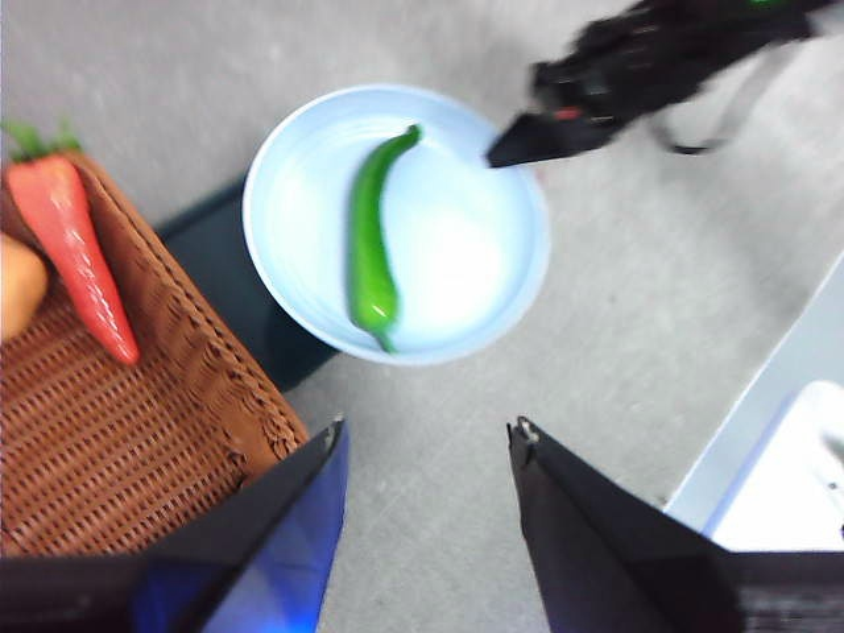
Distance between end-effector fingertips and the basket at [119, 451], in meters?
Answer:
0.326 m.
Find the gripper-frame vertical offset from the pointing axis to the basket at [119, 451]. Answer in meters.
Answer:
Down 0.140 m.
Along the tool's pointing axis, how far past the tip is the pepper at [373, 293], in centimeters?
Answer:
26.0 cm.
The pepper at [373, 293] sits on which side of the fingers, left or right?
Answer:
Left.
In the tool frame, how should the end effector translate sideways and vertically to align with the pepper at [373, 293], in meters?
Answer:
Left 0.038 m, then down 0.049 m.
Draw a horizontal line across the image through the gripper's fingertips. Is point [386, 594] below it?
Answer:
Yes.
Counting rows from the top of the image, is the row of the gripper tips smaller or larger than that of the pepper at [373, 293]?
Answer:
Larger.
